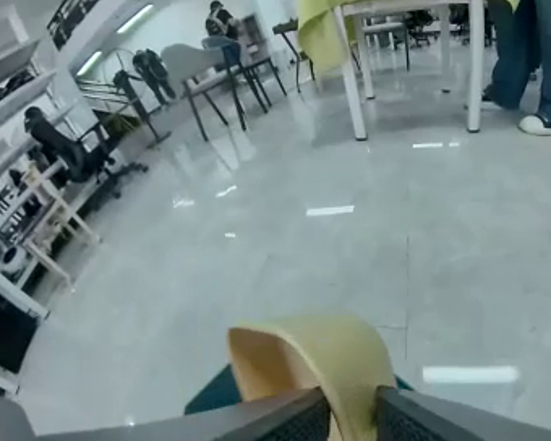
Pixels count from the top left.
Find the depth of the spot at pixel (435, 151).
A. 31.6in
B. 59.2in
Answer: A.
Work out how far the spot at pixel (307, 94) is from the camera's viewpoint.
A. 150.3in
B. 51.7in
C. 88.1in
D. 256.3in
Answer: C.
What is the depth value of the spot at pixel (529, 401)?
A. 7.2in
B. 3.4in
Answer: A.
Is the spot at pixel (297, 88) nearer the camera than the spot at pixel (274, 248), or is it the reverse?
A. the spot at pixel (274, 248)
B. the spot at pixel (297, 88)
Answer: A.
From this vantage point, how far off is the spot at pixel (268, 109)?
A. 177.1in
B. 89.6in
C. 45.4in
D. 349.9in
Answer: B.
Find the distance between the spot at pixel (404, 127) and the camera.
A. 41.3in
B. 89.5in
C. 60.8in
Answer: A.
What is the distance between the spot at pixel (268, 109) and the spot at pixel (529, 401), measured point to point?
A. 99.4in
B. 23.9in
C. 48.7in
D. 11.7in
Answer: A.
